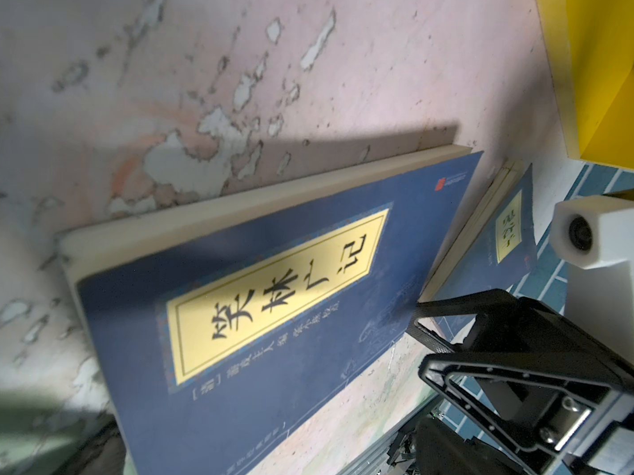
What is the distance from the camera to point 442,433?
0.09 meters

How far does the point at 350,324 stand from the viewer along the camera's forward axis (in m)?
0.14

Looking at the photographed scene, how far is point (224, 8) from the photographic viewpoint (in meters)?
0.07

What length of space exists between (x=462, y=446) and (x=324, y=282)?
57mm

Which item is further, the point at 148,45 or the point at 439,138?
the point at 439,138

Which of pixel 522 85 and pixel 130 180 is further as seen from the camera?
pixel 522 85

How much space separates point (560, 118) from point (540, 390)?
0.29 meters

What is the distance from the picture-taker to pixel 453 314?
0.692ft

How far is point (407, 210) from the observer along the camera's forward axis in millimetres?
137

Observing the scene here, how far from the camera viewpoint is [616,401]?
14.5 centimetres

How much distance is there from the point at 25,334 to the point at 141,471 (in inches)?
2.04

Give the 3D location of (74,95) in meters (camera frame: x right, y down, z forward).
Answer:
(-0.045, -0.025, 0.050)

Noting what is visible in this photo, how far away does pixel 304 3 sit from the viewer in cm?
8.1

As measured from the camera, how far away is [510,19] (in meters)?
0.17

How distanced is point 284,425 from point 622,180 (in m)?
0.82

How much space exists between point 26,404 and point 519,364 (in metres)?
0.19

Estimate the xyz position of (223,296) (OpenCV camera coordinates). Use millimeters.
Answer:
(-25, 14, 74)

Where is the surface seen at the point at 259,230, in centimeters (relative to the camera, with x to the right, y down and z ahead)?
(-1.5, -0.1, 7.5)

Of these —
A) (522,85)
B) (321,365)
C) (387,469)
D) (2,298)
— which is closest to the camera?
(2,298)

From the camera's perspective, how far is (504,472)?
0.47 meters

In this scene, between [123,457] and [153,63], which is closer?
[153,63]

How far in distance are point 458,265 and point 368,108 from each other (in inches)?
7.29

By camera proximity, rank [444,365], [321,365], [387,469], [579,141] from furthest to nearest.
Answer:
[387,469]
[579,141]
[444,365]
[321,365]
